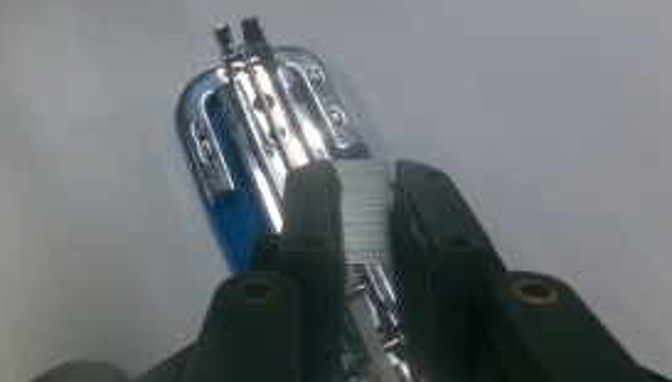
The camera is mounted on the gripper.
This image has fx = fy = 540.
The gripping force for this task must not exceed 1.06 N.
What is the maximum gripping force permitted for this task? 1.06 N
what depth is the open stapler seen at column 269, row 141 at 16.6 centimeters
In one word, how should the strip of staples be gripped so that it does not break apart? Gently
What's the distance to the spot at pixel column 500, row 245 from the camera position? 17.9 centimeters
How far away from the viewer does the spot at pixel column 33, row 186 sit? 18.2 centimeters
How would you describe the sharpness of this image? The image is somewhat soft and lacks fine detail.
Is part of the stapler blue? Yes, part of it is blue.
